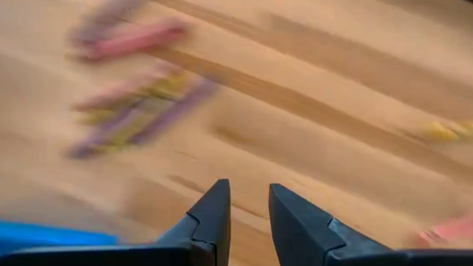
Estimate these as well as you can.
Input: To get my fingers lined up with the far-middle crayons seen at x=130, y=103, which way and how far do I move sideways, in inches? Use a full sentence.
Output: The side-to-side move that centers the gripper on the far-middle crayons seen at x=130, y=103 is 3.6 in to the left.
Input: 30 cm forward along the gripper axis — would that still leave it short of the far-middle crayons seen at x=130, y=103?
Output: no
